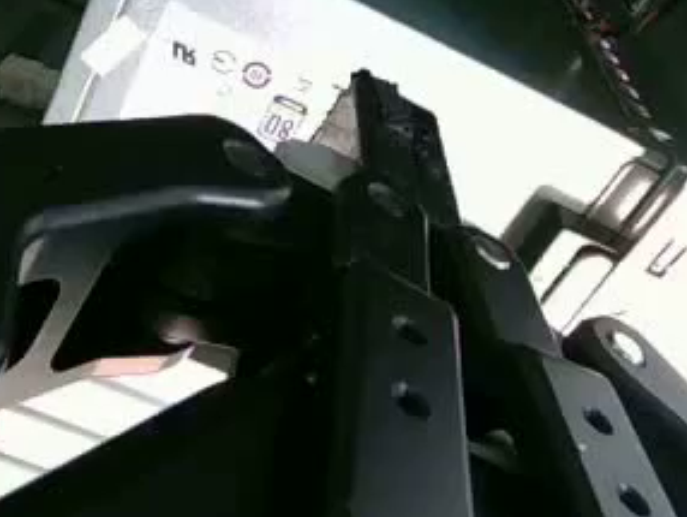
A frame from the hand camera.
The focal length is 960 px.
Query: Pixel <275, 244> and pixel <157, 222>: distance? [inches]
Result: About 0.6 in apart.
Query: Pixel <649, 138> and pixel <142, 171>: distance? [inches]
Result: About 6.4 in apart.
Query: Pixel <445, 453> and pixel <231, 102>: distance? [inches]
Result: About 6.0 in apart.
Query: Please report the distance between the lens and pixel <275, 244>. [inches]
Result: Somewhere near 4.5 in.
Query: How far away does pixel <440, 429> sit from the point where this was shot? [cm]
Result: Depth: 8.4 cm.
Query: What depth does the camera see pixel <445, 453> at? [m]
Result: Roughly 0.081 m.
